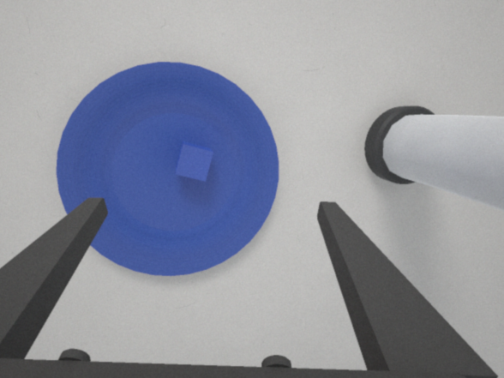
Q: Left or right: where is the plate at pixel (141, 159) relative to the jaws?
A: left
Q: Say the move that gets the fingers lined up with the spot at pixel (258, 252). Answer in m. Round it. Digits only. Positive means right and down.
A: 0.04, 0.19
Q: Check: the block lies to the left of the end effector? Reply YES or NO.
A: YES
